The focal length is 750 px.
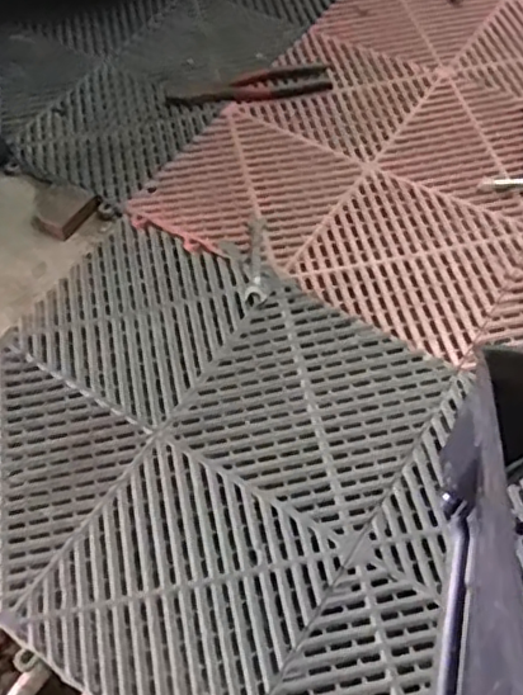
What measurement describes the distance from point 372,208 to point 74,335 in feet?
1.146

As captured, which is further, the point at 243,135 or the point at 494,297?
the point at 243,135

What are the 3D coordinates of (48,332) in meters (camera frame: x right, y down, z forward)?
(-0.212, -0.015, 0.745)

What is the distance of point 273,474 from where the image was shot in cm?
64.8

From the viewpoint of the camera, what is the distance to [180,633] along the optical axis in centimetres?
57.5

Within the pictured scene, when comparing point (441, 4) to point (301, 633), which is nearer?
point (301, 633)

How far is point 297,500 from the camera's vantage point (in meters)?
0.633

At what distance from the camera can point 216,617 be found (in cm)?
57.9

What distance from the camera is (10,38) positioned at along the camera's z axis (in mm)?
1036

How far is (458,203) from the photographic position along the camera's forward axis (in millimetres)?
824

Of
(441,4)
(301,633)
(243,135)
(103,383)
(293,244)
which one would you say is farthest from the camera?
(441,4)

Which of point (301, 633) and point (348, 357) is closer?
point (301, 633)

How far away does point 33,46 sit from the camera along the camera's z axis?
1.023 metres

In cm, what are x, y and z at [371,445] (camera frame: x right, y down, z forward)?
(9.7, 8.7, 65.9)

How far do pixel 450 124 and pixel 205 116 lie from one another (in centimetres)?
30.0

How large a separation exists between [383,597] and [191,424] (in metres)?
0.224

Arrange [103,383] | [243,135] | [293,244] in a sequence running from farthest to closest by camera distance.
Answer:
[243,135]
[293,244]
[103,383]

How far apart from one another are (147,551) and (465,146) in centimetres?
58.7

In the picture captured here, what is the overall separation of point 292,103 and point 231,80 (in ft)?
0.302

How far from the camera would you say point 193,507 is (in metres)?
0.635

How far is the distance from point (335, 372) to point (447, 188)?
0.282m

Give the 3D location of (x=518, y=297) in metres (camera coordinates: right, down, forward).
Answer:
(0.256, -0.050, 0.745)

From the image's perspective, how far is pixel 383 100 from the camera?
0.929m
